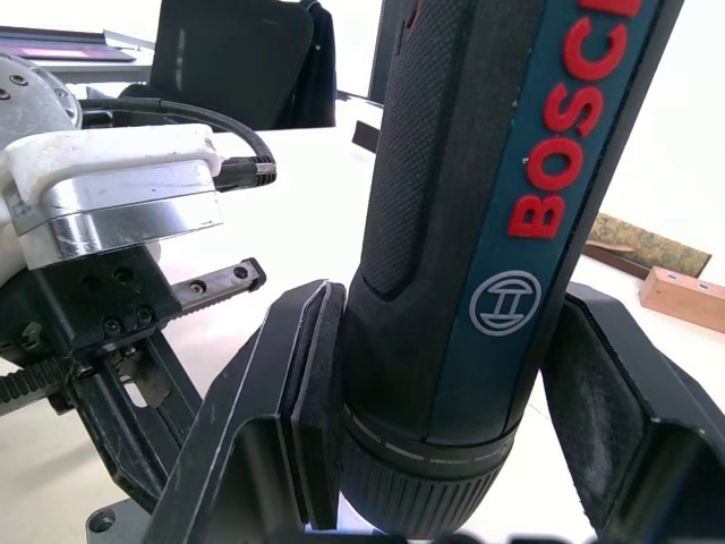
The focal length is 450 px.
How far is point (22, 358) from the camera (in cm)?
13.9
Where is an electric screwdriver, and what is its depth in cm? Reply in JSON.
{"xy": [514, 96], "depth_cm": 5.6}
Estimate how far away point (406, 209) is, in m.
0.07
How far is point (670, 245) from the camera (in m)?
0.50
